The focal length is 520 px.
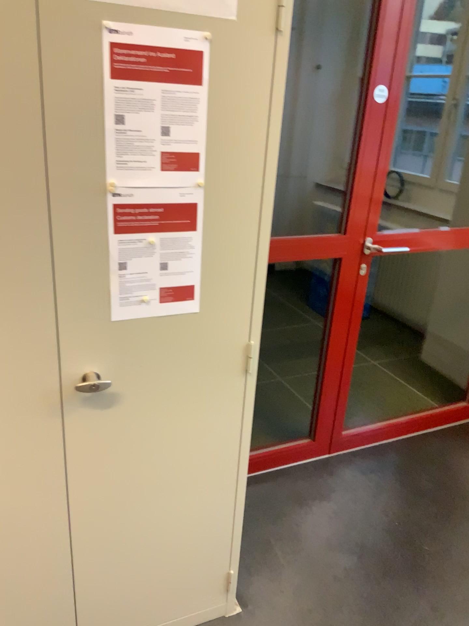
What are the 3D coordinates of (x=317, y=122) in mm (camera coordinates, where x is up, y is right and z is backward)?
(1687, 771, -4809)

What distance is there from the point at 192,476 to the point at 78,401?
423 mm

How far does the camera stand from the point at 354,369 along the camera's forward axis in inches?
135

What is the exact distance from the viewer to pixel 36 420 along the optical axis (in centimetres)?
119

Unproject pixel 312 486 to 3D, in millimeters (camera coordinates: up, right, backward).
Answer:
(-801, 351, -2326)

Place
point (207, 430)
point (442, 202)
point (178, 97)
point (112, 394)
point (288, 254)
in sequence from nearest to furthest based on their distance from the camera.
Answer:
point (178, 97), point (112, 394), point (207, 430), point (288, 254), point (442, 202)

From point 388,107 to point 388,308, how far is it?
2602 millimetres

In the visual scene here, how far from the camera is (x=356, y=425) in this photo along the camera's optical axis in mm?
2787

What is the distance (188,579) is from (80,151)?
4.20ft

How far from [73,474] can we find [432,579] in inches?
55.5

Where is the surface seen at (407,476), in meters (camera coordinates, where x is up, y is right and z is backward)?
(-0.80, 0.81, -2.44)

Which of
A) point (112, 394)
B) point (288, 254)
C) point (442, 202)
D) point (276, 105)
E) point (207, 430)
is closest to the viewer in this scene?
point (276, 105)

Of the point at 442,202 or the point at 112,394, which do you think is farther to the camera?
the point at 442,202

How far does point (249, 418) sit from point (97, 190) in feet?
2.42

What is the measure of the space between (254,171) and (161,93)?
268 millimetres

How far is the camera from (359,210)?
208 centimetres

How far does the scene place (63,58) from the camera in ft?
3.12

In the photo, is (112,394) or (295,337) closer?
(112,394)

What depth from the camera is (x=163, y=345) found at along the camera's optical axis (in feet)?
4.12

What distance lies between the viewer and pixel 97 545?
1.40 m

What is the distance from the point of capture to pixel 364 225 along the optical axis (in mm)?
2111

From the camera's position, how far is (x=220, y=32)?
3.40 feet
